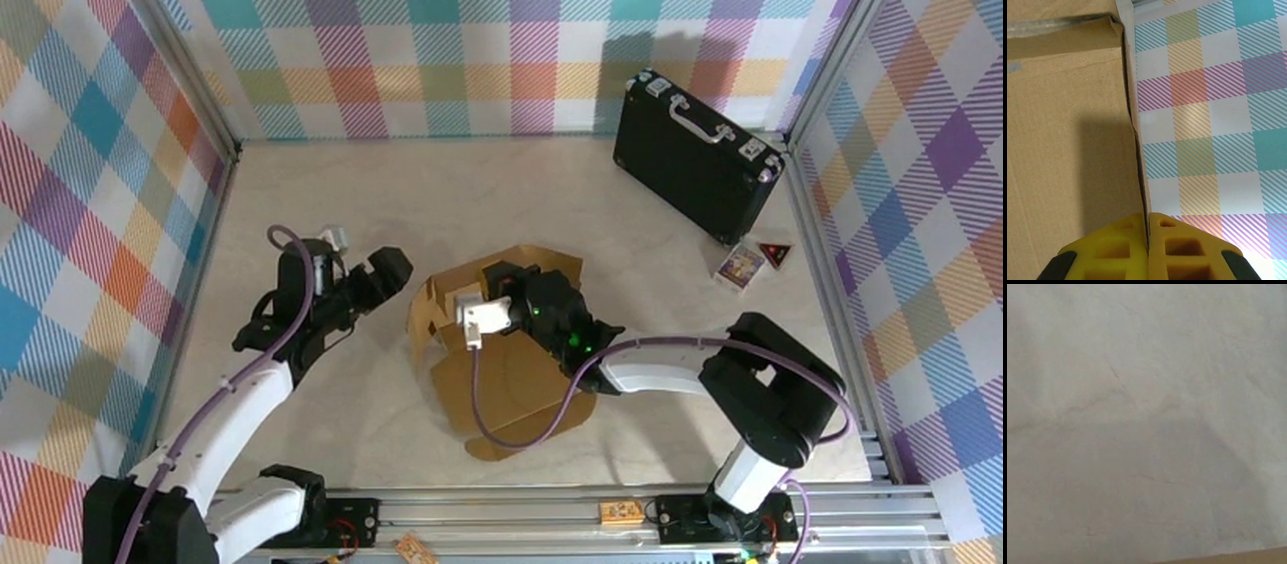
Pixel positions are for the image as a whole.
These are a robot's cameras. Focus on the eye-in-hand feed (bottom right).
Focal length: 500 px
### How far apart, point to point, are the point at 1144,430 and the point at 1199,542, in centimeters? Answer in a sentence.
The 3D distance between the point at 1144,430 and the point at 1199,542 comes to 9.6 cm.

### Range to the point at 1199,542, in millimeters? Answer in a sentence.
The point at 1199,542 has a depth from the camera of 383 mm.

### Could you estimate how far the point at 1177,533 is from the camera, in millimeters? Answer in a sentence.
Looking through the camera, the point at 1177,533 is about 367 mm away.

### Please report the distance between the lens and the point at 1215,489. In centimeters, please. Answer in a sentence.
The point at 1215,489 is at a depth of 41.6 cm.

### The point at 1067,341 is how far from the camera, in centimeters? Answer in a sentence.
From where the picture was taken, the point at 1067,341 is about 32.9 cm away.

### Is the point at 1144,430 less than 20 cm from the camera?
no

